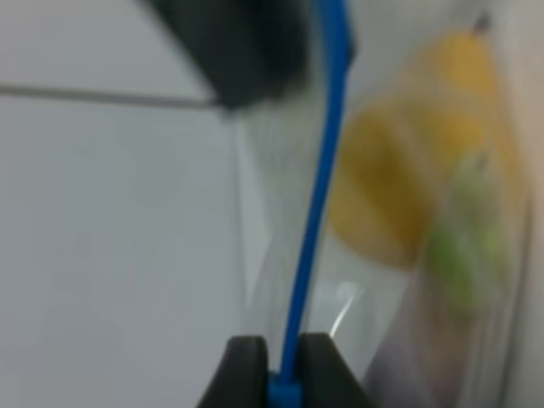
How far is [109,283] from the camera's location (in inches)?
18.88

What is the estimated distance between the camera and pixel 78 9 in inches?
19.99

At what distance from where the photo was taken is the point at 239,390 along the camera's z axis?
0.323 ft

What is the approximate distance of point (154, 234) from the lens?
499 mm

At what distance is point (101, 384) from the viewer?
0.463 m

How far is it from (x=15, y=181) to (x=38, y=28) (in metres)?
0.113

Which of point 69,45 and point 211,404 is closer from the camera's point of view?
point 211,404

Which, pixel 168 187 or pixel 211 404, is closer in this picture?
pixel 211 404

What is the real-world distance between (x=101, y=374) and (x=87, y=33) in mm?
247

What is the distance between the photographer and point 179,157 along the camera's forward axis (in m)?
0.520

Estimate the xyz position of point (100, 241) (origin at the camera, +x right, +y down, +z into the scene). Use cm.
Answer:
(-12.2, 2.6, 48.3)

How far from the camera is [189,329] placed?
49.3cm

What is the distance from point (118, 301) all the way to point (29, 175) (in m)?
0.107

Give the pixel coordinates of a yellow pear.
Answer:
(427, 137)

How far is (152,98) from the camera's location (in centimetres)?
52.1

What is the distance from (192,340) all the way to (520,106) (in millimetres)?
318

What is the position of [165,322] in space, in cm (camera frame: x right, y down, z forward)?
(-7.6, 8.5, 48.8)

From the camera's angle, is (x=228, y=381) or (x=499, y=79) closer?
(x=228, y=381)
